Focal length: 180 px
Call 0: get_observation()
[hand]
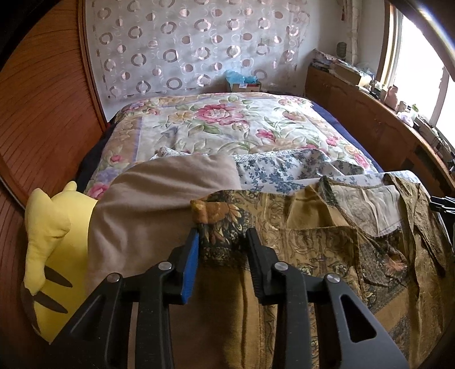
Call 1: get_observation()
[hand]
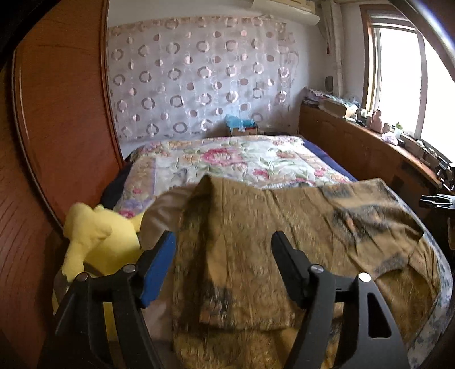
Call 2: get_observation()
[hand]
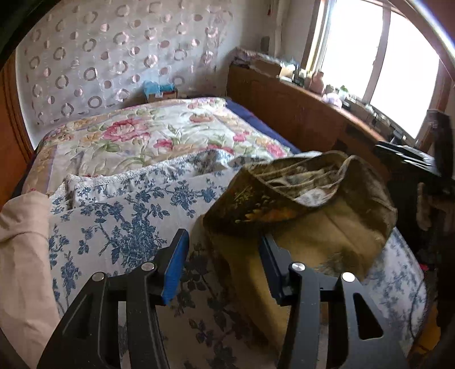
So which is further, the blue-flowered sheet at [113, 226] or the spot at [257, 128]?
the spot at [257, 128]

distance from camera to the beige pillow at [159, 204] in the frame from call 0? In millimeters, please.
136 mm

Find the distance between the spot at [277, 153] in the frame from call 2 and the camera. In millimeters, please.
835 mm

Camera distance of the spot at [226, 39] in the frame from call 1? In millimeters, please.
1377 mm

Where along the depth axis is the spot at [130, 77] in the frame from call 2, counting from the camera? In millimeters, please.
1306 mm

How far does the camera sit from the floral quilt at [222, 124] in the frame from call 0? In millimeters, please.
806 mm

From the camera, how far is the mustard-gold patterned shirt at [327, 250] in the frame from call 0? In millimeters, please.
148 mm

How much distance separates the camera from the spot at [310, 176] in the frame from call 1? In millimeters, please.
953 mm

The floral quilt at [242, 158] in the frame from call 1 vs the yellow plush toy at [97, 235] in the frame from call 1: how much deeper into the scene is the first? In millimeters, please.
766 mm

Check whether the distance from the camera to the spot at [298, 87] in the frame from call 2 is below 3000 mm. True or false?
true

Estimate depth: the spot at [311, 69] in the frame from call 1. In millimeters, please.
1680 mm

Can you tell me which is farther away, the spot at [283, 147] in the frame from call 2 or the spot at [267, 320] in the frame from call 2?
the spot at [283, 147] in the frame from call 2

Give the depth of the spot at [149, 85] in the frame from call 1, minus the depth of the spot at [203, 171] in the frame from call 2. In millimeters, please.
888 mm

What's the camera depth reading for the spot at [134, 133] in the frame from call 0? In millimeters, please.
694 mm

